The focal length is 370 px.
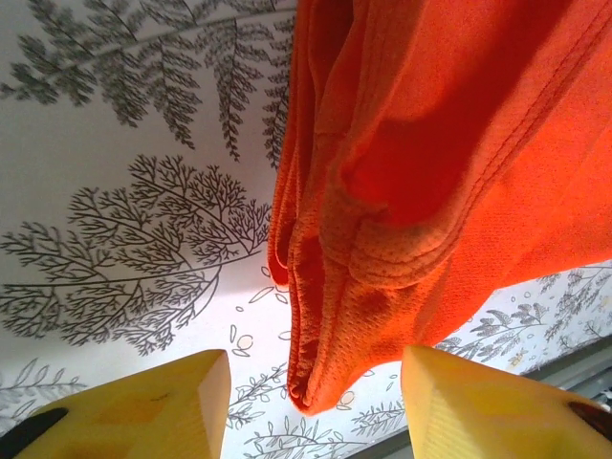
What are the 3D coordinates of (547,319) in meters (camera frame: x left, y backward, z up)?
(-0.151, -0.233, -0.057)

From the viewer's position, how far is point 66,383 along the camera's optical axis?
10.4cm

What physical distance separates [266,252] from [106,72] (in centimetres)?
6.5

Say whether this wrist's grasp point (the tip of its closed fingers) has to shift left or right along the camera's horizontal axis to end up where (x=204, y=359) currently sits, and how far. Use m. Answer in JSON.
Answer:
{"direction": "left", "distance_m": 0.026}

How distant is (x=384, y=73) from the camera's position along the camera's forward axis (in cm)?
8.4

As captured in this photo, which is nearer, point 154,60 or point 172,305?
point 154,60

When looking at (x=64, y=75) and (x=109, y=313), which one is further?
(x=109, y=313)

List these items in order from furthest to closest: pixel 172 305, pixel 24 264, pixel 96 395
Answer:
pixel 172 305, pixel 24 264, pixel 96 395

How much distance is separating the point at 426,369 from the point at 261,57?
8.7cm

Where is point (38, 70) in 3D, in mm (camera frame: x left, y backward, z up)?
(58, -79, 34)

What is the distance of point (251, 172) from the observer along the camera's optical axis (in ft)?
0.358

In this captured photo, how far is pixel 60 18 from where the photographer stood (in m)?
0.078

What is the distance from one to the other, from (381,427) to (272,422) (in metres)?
0.067

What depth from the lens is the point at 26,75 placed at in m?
0.078

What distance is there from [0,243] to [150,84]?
51mm

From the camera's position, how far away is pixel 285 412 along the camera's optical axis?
0.149m

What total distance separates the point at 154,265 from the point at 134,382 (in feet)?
0.124

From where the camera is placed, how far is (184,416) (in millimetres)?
64

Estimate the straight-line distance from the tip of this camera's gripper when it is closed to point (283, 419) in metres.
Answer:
0.071

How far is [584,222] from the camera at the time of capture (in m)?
0.176

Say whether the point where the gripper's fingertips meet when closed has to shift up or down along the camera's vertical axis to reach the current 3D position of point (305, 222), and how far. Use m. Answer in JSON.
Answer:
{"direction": "up", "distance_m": 0.036}

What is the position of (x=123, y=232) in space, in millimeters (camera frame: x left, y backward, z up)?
(49, -98, -1)

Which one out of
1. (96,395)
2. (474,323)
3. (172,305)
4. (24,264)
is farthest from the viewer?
(474,323)

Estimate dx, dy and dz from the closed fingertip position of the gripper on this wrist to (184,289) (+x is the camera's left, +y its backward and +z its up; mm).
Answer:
(39, -17, 17)

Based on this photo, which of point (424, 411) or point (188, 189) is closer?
point (424, 411)

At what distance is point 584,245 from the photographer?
0.602 ft

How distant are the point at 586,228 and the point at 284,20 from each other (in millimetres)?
171
